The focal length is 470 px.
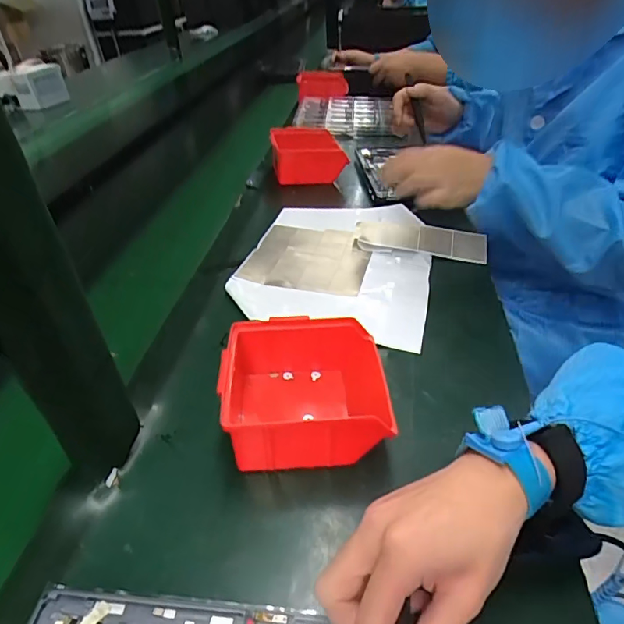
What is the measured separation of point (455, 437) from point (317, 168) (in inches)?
21.61

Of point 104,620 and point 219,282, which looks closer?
point 104,620

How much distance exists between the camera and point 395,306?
551 mm

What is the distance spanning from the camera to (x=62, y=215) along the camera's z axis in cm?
103.8

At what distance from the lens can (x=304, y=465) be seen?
374 mm

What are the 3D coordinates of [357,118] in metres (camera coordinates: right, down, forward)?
(0.105, -0.443, 1.068)

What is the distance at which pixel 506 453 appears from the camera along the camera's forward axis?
10.57 inches

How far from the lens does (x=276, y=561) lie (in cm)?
32.6

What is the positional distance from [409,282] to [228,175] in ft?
2.423

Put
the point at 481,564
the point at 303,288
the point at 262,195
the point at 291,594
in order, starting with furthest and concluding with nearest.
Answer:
the point at 262,195 > the point at 303,288 > the point at 291,594 > the point at 481,564

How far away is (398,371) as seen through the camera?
45.9 centimetres

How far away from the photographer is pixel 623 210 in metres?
0.553

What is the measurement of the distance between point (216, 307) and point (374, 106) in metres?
0.707

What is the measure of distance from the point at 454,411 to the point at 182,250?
0.890 metres

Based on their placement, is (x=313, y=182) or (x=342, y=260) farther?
(x=313, y=182)

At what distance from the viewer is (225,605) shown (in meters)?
0.280

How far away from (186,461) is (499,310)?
0.393m

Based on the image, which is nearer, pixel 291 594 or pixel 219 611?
pixel 219 611

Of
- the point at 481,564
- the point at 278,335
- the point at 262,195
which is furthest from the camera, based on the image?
the point at 262,195

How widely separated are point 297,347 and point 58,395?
202mm

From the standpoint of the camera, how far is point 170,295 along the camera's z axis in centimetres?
119.7

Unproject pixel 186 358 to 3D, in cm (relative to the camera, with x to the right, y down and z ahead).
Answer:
(-13.4, 5.0, 49.7)

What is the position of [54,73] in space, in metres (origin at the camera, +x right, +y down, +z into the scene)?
(-0.704, -0.651, 1.271)
